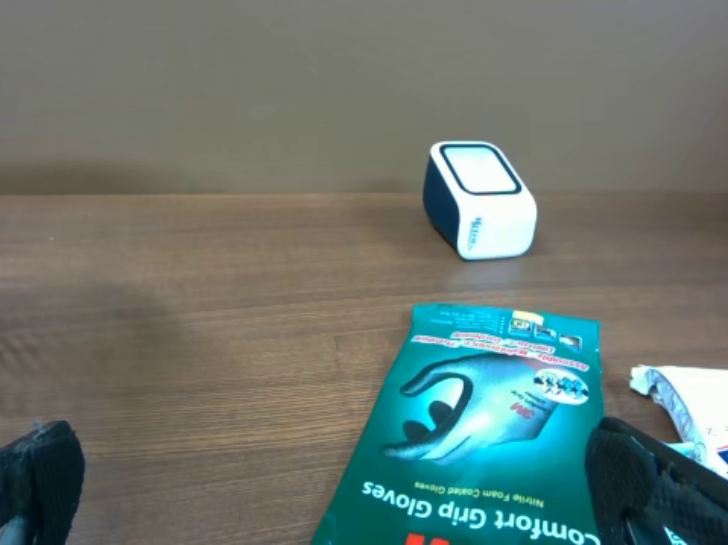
To stretch a string straight from the camera to one object, which needs the shorter string, the white barcode scanner or the teal packet seen at <465, 474>? -> the teal packet
If a scanner read this picture from top to bottom, which of the white barcode scanner or the teal packet seen at <465, 474> would get scanned last? -> the teal packet
Which way should the camera pan to push the white barcode scanner further from the centre of the view, left or right? -> left
Pulled directly away from the camera, would the teal packet seen at <465, 474> lead the way ahead of the white barcode scanner? -> no
A vertical line starts at the photo's centre and slides sideways. To cross the white barcode scanner before reaching a side edge, which way should it slide, right or left? -> right
